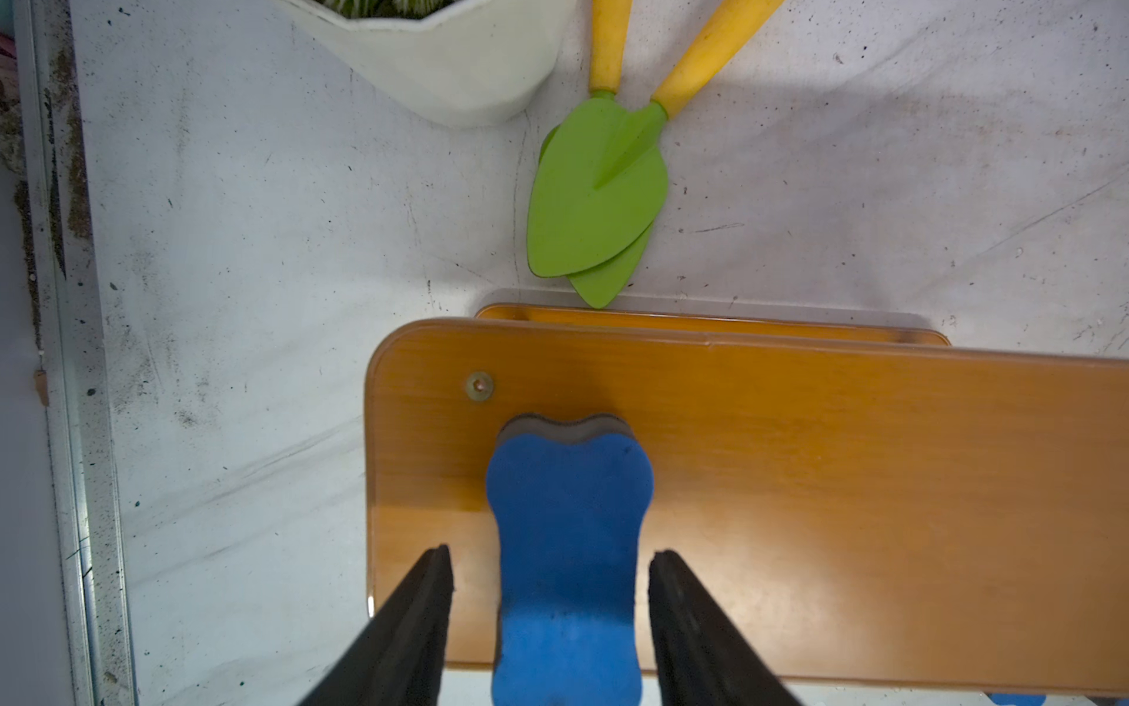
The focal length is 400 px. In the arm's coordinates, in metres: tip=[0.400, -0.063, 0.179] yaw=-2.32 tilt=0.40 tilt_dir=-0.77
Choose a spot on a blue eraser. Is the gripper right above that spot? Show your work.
Blue eraser: pixel (568, 519)
Spot straight below the gripper: (555, 572)
Error right in the picture ≈ 0.003 m
Error up in the picture ≈ 0.015 m
Picture right, in the arm's axes = (cos(yaw), sin(yaw)) = (cos(-2.32), sin(-2.32)) = (-0.681, -0.732)
Picture up, in the arm's axes = (-sin(yaw), cos(yaw)) = (0.732, -0.681)
Move = error right × picture right + error up × picture up = 0.003 × (-0.681, -0.732) + 0.015 × (0.732, -0.681) = (0.009, -0.012) m
Goal = tip + move = (0.400, -0.063) + (0.009, -0.012) = (0.409, -0.075) m
Length of the move = √(0.009² + (-0.012)²) = 0.015 m
Lined up (within 0.02 m)? 0.015 < 0.02, so yes
